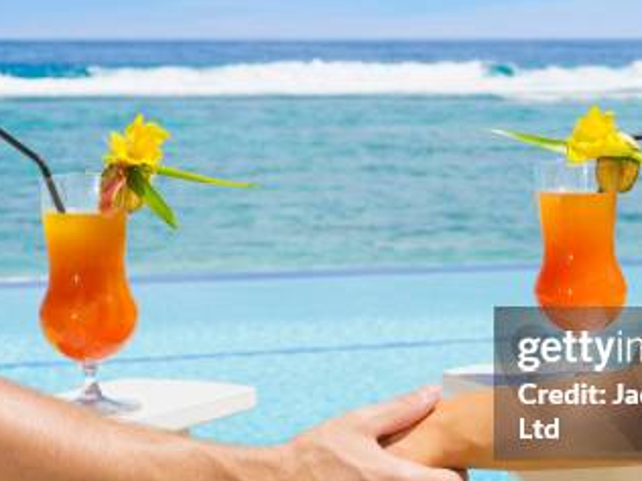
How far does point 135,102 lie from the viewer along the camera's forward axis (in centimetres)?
1440

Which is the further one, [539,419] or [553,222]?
[553,222]

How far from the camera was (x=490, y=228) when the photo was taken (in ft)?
26.9

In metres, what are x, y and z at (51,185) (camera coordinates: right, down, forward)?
(-0.30, -0.06, 1.50)

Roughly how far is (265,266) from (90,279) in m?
5.69

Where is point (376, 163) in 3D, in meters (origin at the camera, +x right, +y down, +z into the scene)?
(0.45, -0.62, 10.69)

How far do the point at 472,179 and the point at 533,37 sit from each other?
11.9 m

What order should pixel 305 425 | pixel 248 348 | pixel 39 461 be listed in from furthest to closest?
1. pixel 248 348
2. pixel 305 425
3. pixel 39 461

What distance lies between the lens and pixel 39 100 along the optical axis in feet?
47.0

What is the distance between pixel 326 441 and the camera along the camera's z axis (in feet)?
4.11

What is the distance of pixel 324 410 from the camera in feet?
12.7

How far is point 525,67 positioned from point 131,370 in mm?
13929

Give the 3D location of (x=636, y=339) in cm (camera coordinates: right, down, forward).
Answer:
(32, 10, 135)

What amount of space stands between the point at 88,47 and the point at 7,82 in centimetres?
496

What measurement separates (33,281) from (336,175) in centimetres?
486

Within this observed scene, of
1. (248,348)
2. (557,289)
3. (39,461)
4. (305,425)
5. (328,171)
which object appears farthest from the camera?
(328,171)

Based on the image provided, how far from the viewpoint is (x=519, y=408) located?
1.29 metres

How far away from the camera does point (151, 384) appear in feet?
4.98

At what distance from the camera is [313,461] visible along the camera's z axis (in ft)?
4.07

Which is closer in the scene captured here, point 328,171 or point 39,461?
point 39,461

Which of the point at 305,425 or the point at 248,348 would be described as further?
the point at 248,348

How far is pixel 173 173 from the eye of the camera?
4.66ft

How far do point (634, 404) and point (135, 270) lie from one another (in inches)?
223
